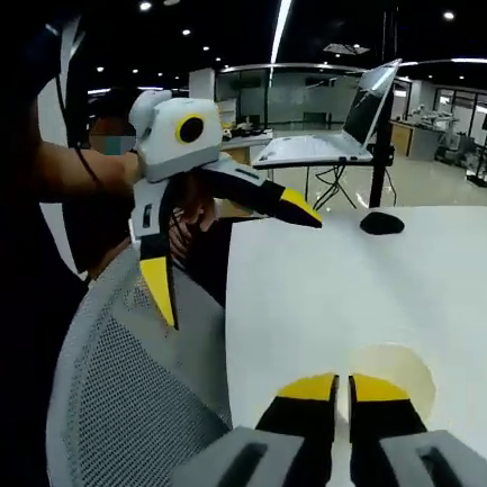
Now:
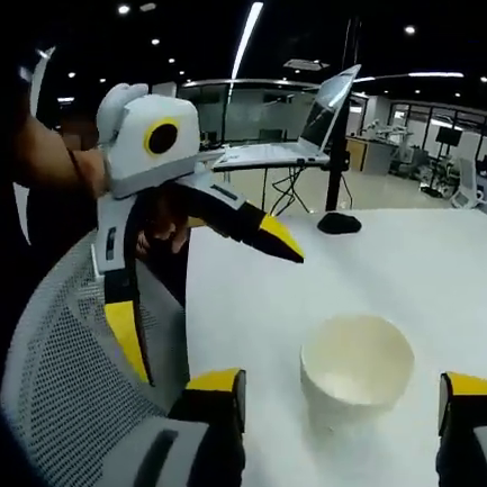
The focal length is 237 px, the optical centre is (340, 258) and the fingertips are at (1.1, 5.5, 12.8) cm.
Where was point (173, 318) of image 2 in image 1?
[214, 321]
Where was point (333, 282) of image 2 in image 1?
[371, 287]
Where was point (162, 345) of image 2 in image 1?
[203, 346]
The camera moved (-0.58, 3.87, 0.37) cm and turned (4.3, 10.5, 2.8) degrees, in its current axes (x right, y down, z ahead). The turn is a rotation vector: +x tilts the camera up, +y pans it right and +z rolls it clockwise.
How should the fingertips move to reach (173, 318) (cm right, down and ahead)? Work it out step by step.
Same point in image 1: (214, 321)
Lens distortion: too large to triangulate
Estimated depth ≈ 25.3 cm
Right of the camera ≈ -22.5 cm
Down from the camera ≈ 8.1 cm
From the fingertips = (right, down, depth) - fingertips = (-22.5, 8.1, 25.3) - (1.1, 5.5, 12.8) = (-23.6, 2.6, 12.5) cm
Between the fingers? no
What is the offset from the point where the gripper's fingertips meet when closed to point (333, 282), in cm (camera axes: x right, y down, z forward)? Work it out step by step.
Same point in image 1: (371, 287)
Lens distortion: small
Corrected for the turn = (371, 287) rotated by (-4.3, -10.5, -2.8) degrees = (329, 305)
Shift in y = 305 - 282 = 23 px
Pixels from centre = 305 - 258 = 47 px
Depth = (focal length * move down - pixels from centre * move ahead) / shift = (237 * 3.87 - 47 * 0.37) / 23 = (917.19 - 17.39) / 23 = 899.8 / 23 = 39.1 cm
Right of the camera = (x - centre x) * depth / focal length = (333 - 340) * 39.1 / 237 = -1.2 cm
Down from the camera = (y - centre y) * depth / focal length = (282 - 258) * 39.1 / 237 = 4.0 cm
From the fingertips = (right, down, depth) - fingertips = (-1.2, 4.0, 39.1) - (1.1, 5.5, 12.8) = (-2.3, -1.5, 26.3) cm
Between the fingers? no
